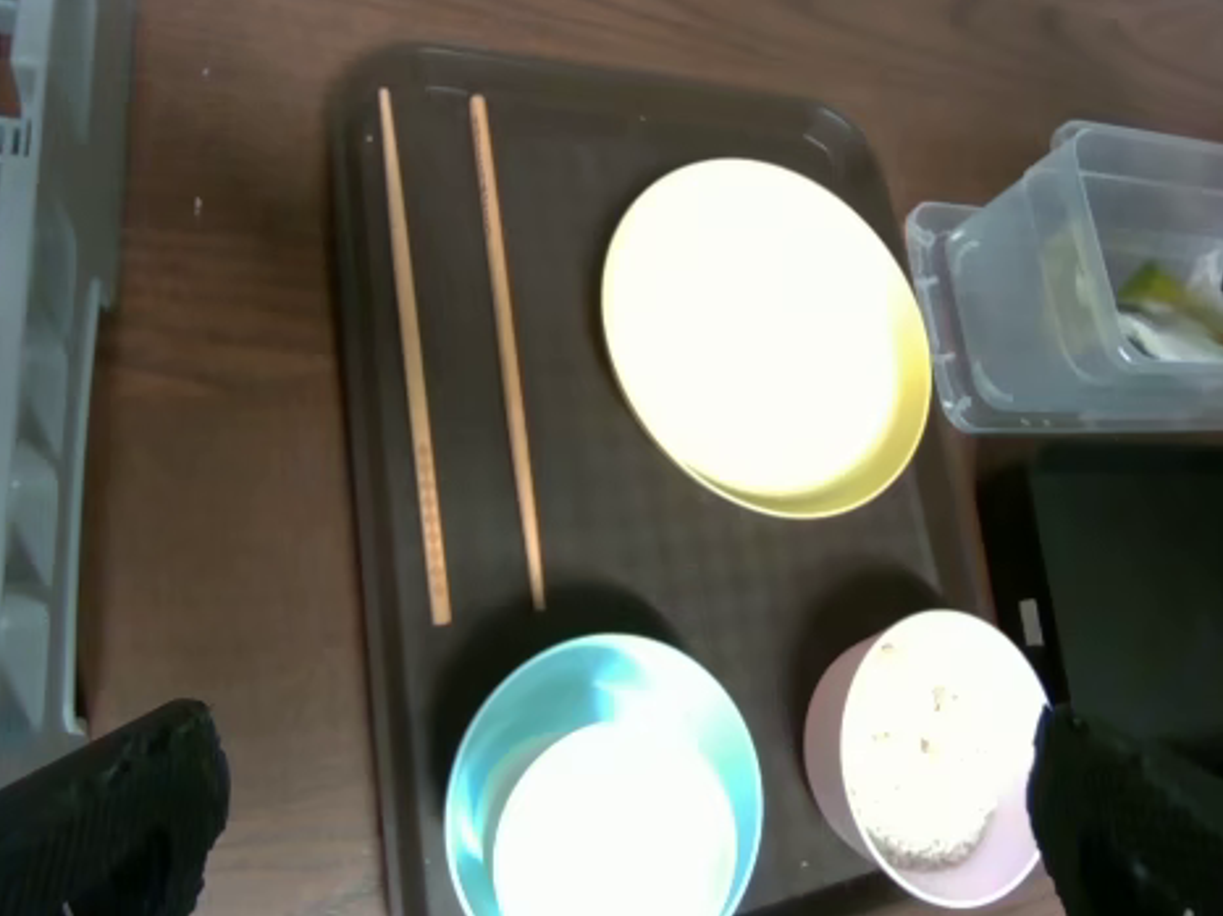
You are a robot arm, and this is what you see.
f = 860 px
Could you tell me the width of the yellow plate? 7.3 inches
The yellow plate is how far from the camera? 17.2 inches
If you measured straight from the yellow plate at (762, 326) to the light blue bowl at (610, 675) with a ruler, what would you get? 8.0 inches
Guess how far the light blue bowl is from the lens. 12.5 inches
